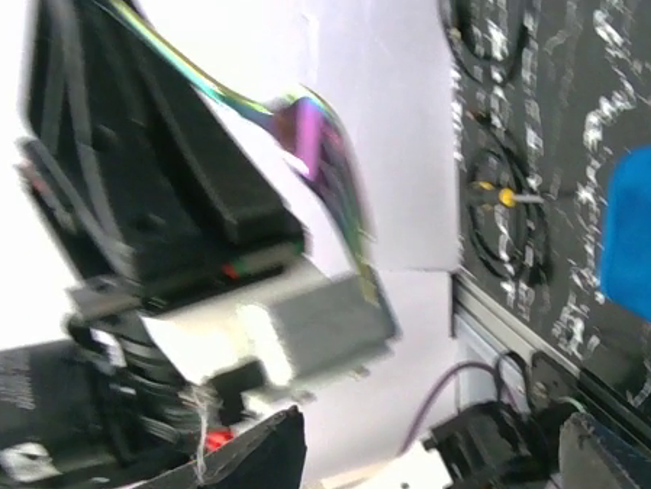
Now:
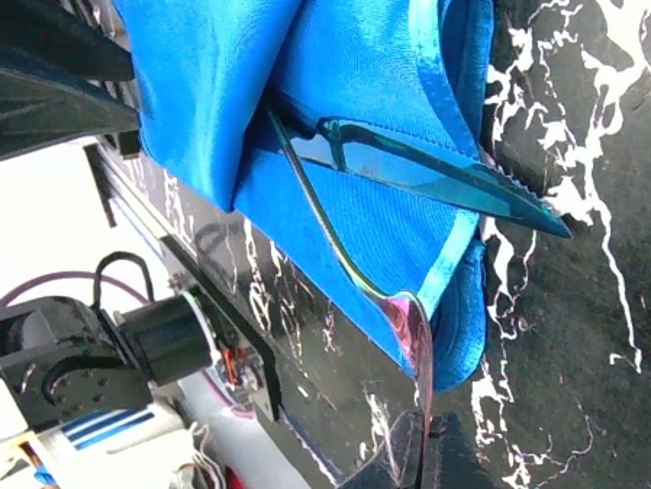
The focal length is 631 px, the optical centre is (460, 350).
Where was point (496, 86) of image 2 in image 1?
out of view
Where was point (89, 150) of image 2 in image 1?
[453, 275]
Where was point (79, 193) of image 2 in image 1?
[437, 309]
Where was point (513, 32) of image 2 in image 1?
out of view
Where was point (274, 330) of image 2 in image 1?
out of view
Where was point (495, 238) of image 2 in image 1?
out of view
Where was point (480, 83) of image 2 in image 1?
out of view
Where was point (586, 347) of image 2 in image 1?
out of view
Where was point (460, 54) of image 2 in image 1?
out of view
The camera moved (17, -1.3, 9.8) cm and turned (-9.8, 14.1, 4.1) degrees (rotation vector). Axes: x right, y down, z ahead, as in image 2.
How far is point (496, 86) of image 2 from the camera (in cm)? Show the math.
Match in image 1: out of view, so can't triangulate
Estimated depth ≈ 16.3 cm
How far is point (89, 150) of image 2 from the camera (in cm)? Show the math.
Match in image 1: (453, 275)
Lens distortion: small
Corrected for the turn = (453, 275) rotated by (9.8, -14.1, -4.1) degrees = (281, 163)
Disparity in x = 281 - 89 = 192 px
Pixels from centre = 281 - 460 = -179 px
Depth = (focal length × move right - pixels from centre × move ahead) / disparity = (631 × 17 - (-179) × 9.8) / 192 = (10727 - (-1754.2)) / 192 = 12481.2 / 192 = 65.0 cm
